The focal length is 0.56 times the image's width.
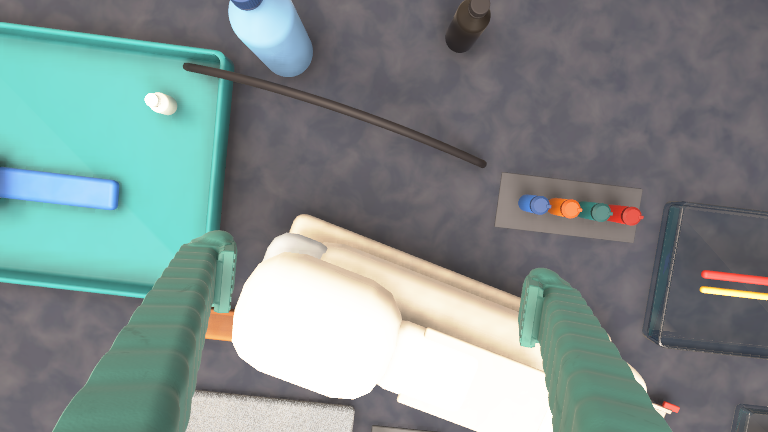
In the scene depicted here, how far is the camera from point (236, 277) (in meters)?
0.673

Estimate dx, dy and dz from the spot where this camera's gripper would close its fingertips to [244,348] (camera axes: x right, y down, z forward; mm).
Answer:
(-136, 87, 138)

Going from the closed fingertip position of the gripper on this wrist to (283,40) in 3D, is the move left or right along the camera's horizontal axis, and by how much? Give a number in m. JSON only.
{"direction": "left", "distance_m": 0.111}

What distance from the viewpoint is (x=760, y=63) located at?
0.659 m

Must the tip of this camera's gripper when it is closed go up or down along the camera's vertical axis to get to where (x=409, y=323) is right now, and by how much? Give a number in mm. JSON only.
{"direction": "down", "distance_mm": 72}

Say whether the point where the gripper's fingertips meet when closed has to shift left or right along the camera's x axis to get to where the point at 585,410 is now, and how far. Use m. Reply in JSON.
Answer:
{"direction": "right", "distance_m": 0.058}

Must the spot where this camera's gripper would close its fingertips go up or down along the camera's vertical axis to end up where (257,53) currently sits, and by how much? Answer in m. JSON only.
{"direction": "up", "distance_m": 0.243}

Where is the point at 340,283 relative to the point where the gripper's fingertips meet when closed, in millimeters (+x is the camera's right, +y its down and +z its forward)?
(-42, 24, 151)

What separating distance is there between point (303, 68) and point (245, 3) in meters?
0.209

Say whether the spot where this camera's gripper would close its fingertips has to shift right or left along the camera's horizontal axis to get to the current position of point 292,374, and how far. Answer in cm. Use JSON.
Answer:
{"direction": "left", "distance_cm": 8.8}

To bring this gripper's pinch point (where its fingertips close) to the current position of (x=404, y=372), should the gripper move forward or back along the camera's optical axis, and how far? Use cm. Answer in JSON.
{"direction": "forward", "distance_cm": 16.9}

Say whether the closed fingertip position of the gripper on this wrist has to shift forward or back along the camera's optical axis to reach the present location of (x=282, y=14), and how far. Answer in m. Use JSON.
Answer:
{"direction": "forward", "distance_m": 0.175}

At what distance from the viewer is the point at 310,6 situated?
2.096 ft

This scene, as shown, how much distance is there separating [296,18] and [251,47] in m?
0.062

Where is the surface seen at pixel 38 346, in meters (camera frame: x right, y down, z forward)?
(-0.535, 0.202, 0.677)

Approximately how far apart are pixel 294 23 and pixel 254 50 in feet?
0.195

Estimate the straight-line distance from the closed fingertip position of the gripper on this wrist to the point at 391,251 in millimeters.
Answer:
346

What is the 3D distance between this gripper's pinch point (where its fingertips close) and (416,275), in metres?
0.276

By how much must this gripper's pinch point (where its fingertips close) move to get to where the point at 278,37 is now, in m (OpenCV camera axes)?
(-0.115, -0.245, 0.188)

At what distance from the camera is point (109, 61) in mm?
635
